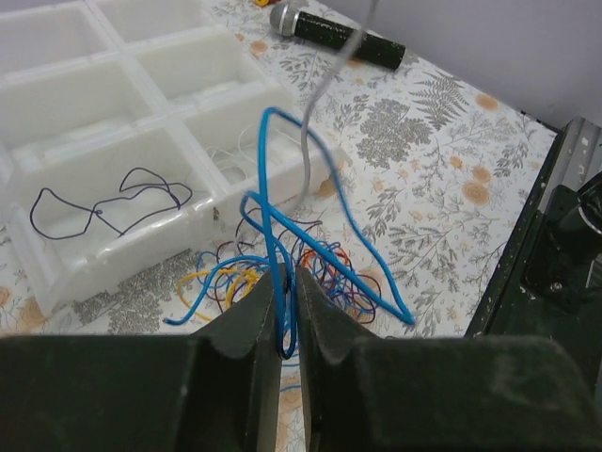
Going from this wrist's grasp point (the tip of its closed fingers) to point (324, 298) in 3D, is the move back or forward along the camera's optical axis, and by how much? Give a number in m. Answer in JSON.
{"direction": "back", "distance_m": 0.044}

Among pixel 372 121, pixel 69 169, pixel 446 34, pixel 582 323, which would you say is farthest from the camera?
pixel 446 34

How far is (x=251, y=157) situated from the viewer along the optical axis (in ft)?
1.552

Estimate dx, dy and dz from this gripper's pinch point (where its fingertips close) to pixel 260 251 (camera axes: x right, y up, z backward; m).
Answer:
(-0.036, -0.007, -0.261)

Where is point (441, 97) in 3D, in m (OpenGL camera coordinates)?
(0.247, 0.220, -0.612)

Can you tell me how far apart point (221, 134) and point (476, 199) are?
35.0cm

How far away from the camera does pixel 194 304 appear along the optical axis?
0.367 meters

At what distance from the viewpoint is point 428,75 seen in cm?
63.8

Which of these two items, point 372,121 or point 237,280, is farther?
point 372,121

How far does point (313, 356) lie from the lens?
0.077 meters

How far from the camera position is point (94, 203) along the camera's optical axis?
0.388 m

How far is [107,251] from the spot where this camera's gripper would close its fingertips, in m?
0.214

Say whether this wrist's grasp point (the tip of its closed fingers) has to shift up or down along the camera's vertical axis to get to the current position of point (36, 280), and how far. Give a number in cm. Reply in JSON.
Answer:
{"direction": "down", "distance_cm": 2.6}

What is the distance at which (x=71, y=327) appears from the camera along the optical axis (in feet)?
1.112

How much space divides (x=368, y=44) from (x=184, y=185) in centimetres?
41.2

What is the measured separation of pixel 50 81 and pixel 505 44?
0.684 metres

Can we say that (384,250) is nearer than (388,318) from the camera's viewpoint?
No

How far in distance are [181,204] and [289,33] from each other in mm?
391

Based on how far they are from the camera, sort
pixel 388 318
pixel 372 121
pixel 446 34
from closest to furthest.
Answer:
pixel 388 318 → pixel 372 121 → pixel 446 34

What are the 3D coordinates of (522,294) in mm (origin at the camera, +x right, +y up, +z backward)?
(274, -77, -437)

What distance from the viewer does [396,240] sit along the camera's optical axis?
0.447 m

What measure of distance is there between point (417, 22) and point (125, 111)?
541mm

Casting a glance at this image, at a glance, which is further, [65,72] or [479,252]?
[479,252]

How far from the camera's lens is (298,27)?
60.3 cm

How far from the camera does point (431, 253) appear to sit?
44.5 cm

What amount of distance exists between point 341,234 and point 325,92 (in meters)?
0.255

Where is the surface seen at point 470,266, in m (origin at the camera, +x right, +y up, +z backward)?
(0.215, -0.044, -0.444)
